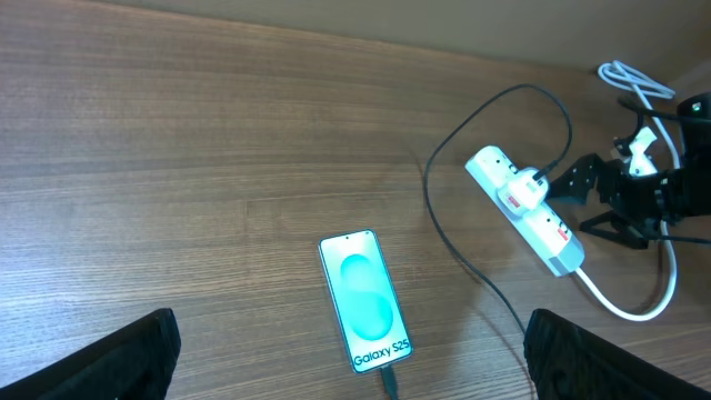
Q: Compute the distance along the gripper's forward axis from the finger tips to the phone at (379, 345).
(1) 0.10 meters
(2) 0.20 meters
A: 2
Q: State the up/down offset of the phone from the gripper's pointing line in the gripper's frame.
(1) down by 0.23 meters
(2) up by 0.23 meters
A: 1
